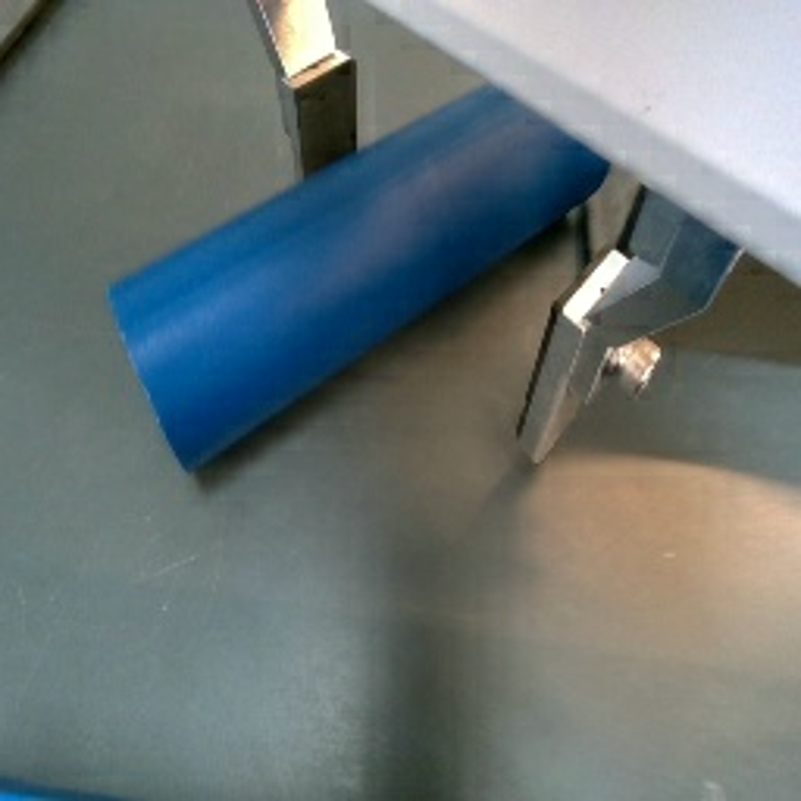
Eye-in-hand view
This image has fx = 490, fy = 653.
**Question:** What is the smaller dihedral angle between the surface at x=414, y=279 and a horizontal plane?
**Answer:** about 75 deg

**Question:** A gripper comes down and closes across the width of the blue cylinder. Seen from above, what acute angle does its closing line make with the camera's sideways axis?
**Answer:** about 54 deg

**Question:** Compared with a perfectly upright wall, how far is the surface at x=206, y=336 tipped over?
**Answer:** about 51 deg

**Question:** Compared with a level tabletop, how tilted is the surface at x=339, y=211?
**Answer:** about 12 deg

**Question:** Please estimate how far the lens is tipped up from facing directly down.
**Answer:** about 34 deg

